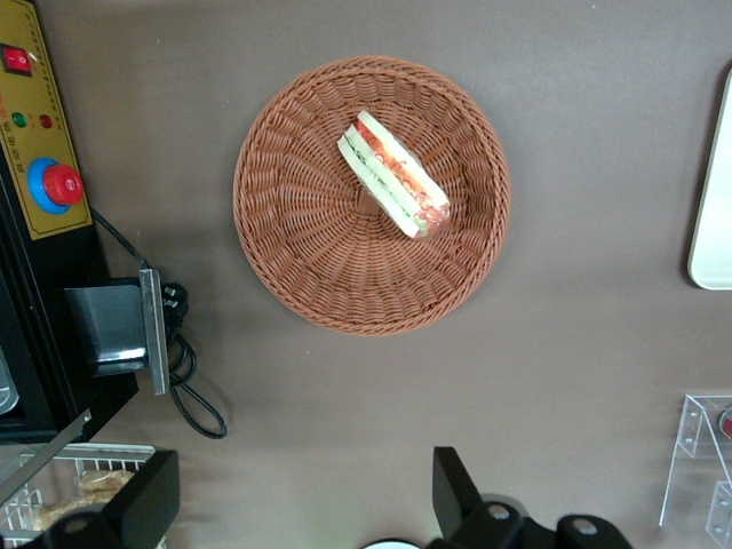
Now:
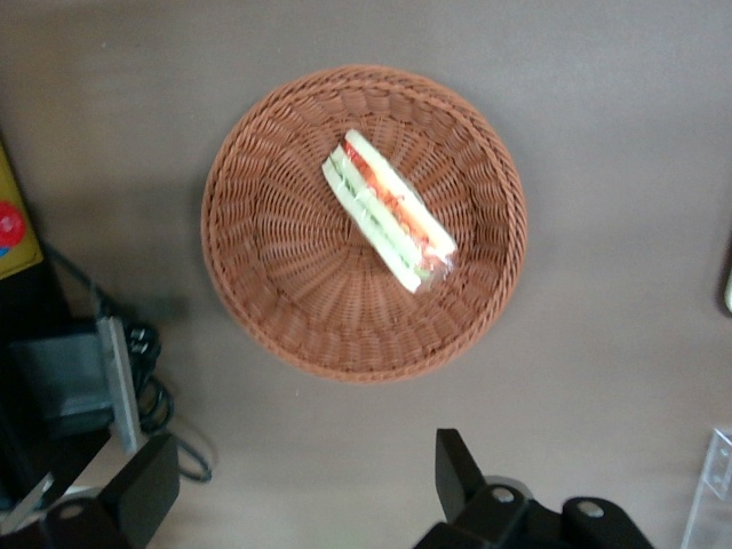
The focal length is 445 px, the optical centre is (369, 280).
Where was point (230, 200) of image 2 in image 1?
[258, 170]
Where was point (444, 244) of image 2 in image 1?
[438, 196]
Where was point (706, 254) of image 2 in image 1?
[669, 228]
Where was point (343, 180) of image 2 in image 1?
[355, 151]
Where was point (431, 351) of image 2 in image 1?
[428, 307]
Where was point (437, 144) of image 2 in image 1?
[435, 126]
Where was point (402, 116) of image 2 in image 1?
[405, 101]
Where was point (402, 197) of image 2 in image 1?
[404, 162]
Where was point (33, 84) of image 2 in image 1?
[97, 72]
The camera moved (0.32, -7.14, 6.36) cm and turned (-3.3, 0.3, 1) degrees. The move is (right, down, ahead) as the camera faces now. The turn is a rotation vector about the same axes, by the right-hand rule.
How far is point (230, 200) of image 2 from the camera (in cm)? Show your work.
In image 1: (258, 170)
Lens distortion: small
Without the rotation = (258, 170) rotated by (3.3, -0.3, -1) degrees = (252, 144)
Shift in y = 144 - 200 = -56 px
Pixels from centre = 144 - 280 = -136 px
Depth = (focal length * move down - pixels from centre * move ahead) / shift = (445 * (-7.14) - (-136) * 6.36) / (-56) = (-3177.3 - (-864.96)) / (-56) = -2312.34 / (-56) = 41.3 cm
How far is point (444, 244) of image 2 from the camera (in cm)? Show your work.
In image 1: (438, 196)
Lens distortion: small
Without the rotation = (438, 196) rotated by (3.3, -0.3, -1) degrees = (435, 168)
Shift in y = 168 - 244 = -76 px
Pixels from centre = 168 - 280 = -112 px
Depth = (focal length * move down - pixels from centre * move ahead) / shift = (445 * (-7.14) - (-112) * 6.36) / (-76) = (-3177.3 - (-712.32)) / (-76) = -2464.98 / (-76) = 32.4 cm
